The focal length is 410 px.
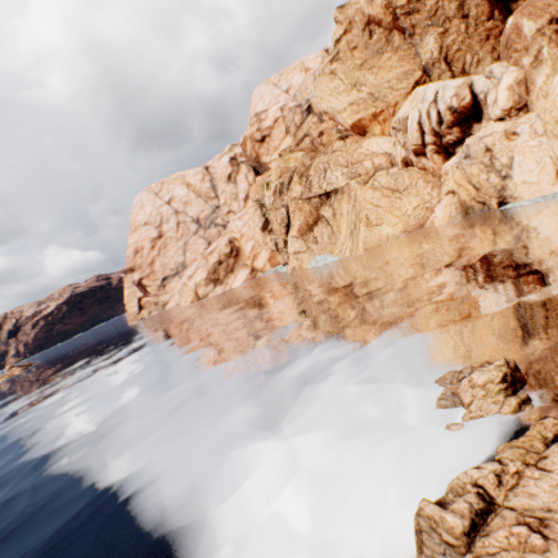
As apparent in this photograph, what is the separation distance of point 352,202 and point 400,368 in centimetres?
3624

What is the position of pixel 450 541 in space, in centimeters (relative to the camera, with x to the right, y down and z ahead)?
(292, 442, 682)

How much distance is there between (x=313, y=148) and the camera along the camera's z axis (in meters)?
63.0

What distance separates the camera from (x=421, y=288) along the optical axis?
22.3 m

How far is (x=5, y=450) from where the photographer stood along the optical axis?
30824 mm

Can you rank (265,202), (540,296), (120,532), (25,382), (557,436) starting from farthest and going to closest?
(25,382)
(265,202)
(540,296)
(120,532)
(557,436)

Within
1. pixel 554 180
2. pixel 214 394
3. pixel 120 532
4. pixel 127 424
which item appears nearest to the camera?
pixel 120 532

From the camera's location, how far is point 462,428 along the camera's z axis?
32.6 feet

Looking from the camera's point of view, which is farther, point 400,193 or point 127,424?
point 400,193

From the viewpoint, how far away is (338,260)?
4597 centimetres

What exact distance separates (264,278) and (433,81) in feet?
113

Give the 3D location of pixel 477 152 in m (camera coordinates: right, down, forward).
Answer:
(17.33, -11.04, 33.46)

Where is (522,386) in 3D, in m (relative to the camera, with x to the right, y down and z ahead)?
(6.37, 2.79, 10.14)

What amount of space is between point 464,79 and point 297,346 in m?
33.8

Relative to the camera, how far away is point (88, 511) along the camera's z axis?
15.9m

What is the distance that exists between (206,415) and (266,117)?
65837 mm

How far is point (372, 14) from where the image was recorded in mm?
45065

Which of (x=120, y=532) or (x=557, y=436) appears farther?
(x=120, y=532)

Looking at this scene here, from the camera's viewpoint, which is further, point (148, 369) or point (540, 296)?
point (148, 369)

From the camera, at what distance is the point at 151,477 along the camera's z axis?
15952mm

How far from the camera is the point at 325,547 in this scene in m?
8.75

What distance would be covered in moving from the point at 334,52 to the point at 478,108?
22468 millimetres

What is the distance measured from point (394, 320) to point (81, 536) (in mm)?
14228
